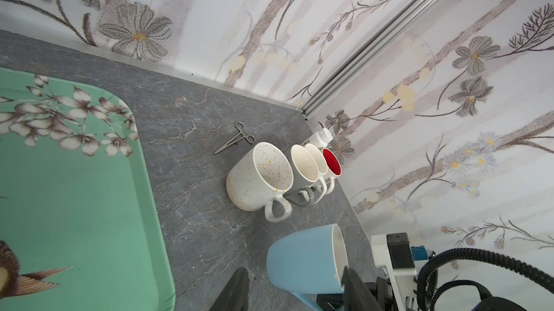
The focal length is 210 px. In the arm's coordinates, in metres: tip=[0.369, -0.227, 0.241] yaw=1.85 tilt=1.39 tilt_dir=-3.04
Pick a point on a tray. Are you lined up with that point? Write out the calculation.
Tray: at (88, 199)
Where the gripper would land, going straight down: below the picture
Error right in the picture ~ -0.105 m
Error up in the picture ~ 0.109 m
Picture right, in the arm's axes = (cos(yaw), sin(yaw)) = (cos(1.85), sin(1.85)) = (-0.276, 0.961)
Picture up, in the arm's axes = (-sin(yaw), cos(yaw)) = (-0.961, -0.276)
Move = error right * picture right + error up * picture up = -0.105 * (-0.276, 0.961) + 0.109 * (-0.961, -0.276) = (-0.076, -0.131) m
New position = tip + move = (0.369, -0.227) + (-0.076, -0.131) = (0.293, -0.358) m
Distance to move = sqrt((-0.076)**2 + (-0.131)**2) = 0.151 m
Lined up (within 0.02 m)? 0.151 >= 0.02, so no
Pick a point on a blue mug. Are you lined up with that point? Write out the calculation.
Blue mug: at (303, 261)
Where the gripper would land, going straight down: below the picture
Error right in the picture ~ 0.118 m
Error up in the picture ~ 0.078 m
Picture right, in the arm's axes = (cos(yaw), sin(yaw)) = (cos(1.85), sin(1.85)) = (-0.276, 0.961)
Picture up, in the arm's axes = (-sin(yaw), cos(yaw)) = (-0.961, -0.276)
Move = error right * picture right + error up * picture up = 0.118 * (-0.276, 0.961) + 0.078 * (-0.961, -0.276) = (-0.108, 0.092) m
New position = tip + move = (0.369, -0.227) + (-0.108, 0.092) = (0.261, -0.135) m
Distance to move = sqrt((-0.108)**2 + 0.092**2) = 0.142 m
Lined up (within 0.02 m)? 0.142 >= 0.02, so no
